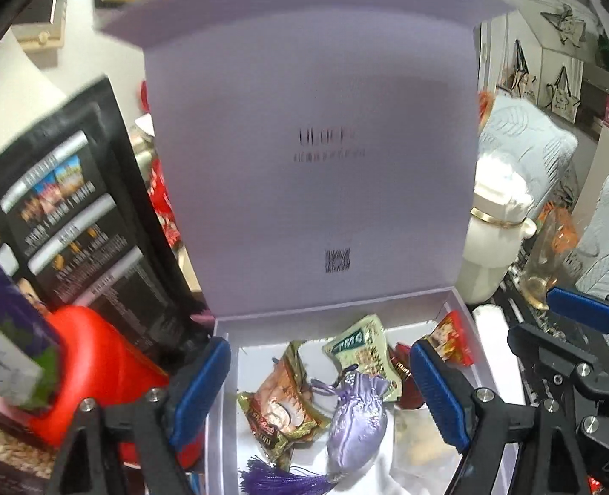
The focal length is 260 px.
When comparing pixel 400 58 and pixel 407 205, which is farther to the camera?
pixel 407 205

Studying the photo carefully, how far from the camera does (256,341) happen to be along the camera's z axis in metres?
0.239

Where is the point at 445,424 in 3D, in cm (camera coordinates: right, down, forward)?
(4.6, 5.7, 6.2)

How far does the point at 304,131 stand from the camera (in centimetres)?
14.6

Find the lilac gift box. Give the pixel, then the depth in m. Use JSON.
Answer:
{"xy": [472, 322], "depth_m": 0.179}

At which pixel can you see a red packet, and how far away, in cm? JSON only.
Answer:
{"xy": [450, 335], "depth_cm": 18.5}

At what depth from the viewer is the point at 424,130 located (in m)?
0.144

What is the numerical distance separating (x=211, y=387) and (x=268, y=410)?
0.089 meters

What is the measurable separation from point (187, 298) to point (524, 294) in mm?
400

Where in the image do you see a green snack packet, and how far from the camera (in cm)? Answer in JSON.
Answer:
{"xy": [360, 348], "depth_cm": 20.6}

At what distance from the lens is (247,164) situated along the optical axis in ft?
0.505

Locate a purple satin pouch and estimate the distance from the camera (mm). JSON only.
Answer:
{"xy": [357, 420], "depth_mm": 136}

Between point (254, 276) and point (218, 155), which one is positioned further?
point (254, 276)

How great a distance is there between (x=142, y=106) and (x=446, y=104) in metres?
0.682

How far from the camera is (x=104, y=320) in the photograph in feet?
0.428

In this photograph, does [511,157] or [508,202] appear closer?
[508,202]

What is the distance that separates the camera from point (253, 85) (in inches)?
5.12

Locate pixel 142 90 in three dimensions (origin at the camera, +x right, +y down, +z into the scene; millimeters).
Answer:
(-414, -409, 484)

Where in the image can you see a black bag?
(84,220)

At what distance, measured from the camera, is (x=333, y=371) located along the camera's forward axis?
8.70 inches

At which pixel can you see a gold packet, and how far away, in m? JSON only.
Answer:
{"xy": [280, 404], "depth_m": 0.152}

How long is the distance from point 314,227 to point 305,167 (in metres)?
0.042

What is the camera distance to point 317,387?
206mm
